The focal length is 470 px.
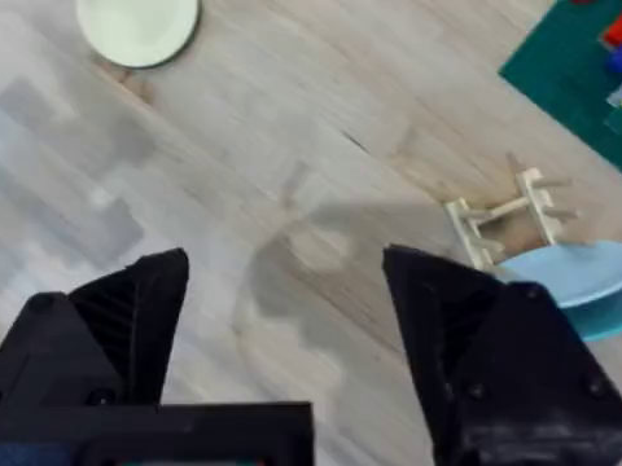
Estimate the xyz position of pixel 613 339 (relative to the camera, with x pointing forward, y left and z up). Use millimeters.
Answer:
(446, -272, -97)

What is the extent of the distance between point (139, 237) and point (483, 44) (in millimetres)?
367

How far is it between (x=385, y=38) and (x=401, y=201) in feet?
0.496

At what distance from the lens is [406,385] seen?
450 mm

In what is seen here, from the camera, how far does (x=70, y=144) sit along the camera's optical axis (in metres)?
0.445

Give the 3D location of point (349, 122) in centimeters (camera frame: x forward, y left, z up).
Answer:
(44.1, -3.5, 10.3)

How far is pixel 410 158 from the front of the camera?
0.442 m

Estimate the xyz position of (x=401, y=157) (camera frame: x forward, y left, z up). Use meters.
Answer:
(0.442, -0.083, 0.070)

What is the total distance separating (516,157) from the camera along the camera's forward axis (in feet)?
1.448

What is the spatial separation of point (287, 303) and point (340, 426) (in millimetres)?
127

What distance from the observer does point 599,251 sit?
383mm

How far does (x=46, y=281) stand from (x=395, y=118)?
37.1 centimetres

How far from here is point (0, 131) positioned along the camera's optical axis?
17.52 inches

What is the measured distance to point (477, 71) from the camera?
439mm

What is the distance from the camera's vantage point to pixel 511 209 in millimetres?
432

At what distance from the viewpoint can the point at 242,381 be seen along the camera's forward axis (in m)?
0.452

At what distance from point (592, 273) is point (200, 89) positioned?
0.361 meters

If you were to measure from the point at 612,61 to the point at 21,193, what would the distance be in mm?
556
